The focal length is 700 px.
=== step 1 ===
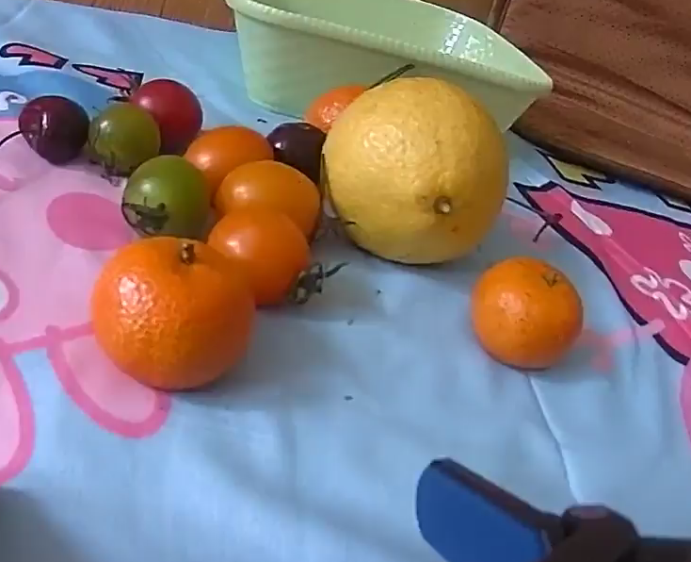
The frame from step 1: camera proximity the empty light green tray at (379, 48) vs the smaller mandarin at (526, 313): smaller mandarin
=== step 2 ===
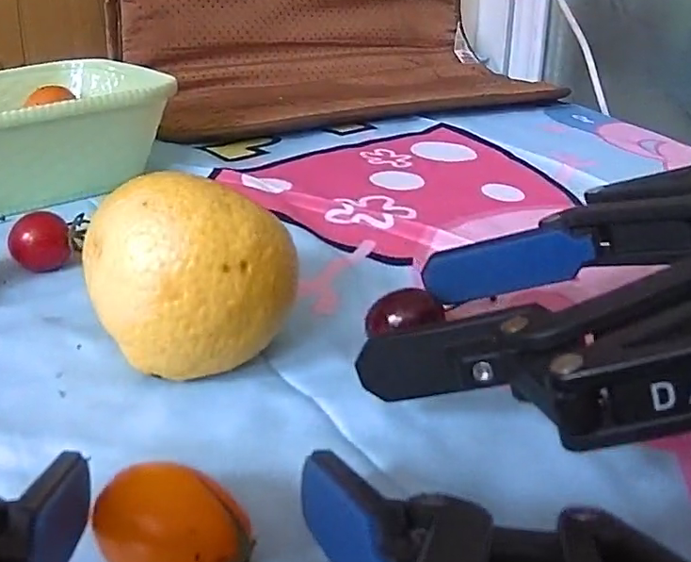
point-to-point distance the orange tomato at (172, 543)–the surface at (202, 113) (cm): 38.0
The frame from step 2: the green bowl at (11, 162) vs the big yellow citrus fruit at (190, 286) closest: big yellow citrus fruit
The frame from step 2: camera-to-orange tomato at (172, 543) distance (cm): 13.0
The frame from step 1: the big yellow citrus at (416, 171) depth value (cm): 22.2
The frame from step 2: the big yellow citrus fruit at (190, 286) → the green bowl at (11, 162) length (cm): 17.5
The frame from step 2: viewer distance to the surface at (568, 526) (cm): 9.4
